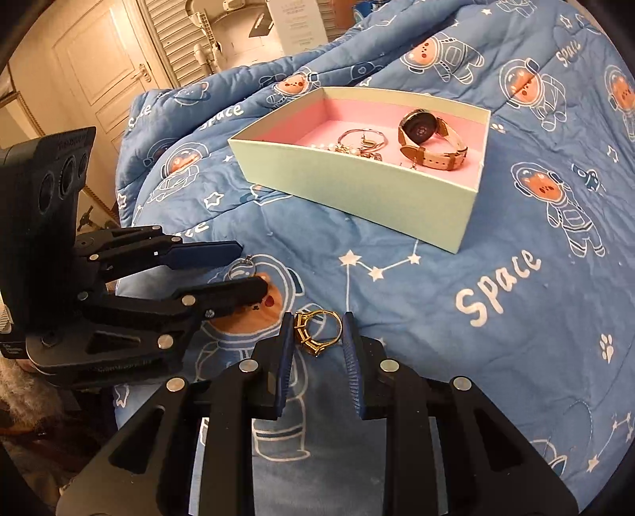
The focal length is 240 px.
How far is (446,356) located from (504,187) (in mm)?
152

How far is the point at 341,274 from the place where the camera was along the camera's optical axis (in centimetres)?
14.2

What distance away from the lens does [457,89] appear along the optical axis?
226mm

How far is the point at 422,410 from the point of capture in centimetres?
5.6

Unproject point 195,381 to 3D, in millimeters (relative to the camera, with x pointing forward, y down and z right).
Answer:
(112, 70, -68)

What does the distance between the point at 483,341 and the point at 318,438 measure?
0.092m

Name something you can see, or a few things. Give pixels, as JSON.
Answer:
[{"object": "gold ring", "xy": [317, 332]}]

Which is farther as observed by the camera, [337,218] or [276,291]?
[337,218]

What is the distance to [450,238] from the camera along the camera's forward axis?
4.94 inches

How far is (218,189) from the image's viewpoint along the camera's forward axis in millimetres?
224

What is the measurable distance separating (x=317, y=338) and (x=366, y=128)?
0.770 ft

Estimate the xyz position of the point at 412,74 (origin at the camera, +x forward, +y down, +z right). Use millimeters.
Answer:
(243, -245, 129)

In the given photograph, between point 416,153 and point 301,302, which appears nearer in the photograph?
point 301,302

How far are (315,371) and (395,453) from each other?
2.77 inches

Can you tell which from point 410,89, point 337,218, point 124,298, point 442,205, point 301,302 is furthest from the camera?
point 410,89

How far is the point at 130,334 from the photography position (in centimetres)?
7.5

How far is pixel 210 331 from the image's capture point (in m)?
0.133

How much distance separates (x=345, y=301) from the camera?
131 mm
